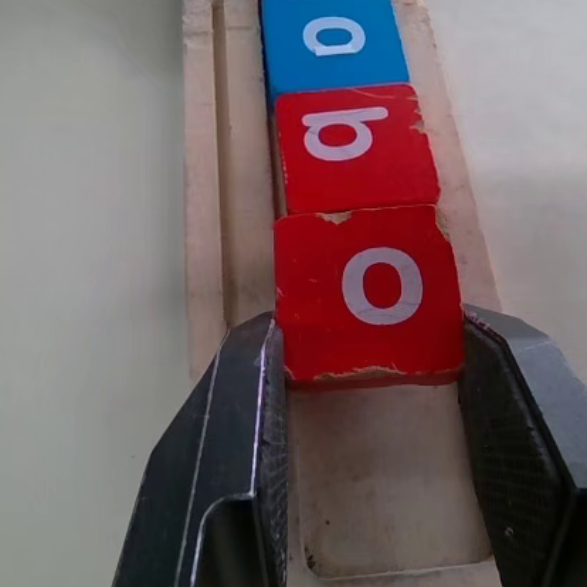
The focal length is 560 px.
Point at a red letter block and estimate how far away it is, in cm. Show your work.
Pixel: (370, 315)
Endpoints: (276, 300), (460, 293)
Span in pixels = √((460 - 276)² + (300 - 293)²) = 184 px
Actual span ≈ 3.0 cm
Depth = focal length × actual span / span in pixels = 560 × 3.0 / 184 = 9.1 cm
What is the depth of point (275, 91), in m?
0.116
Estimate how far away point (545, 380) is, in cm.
7.0
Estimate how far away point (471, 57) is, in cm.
13.6
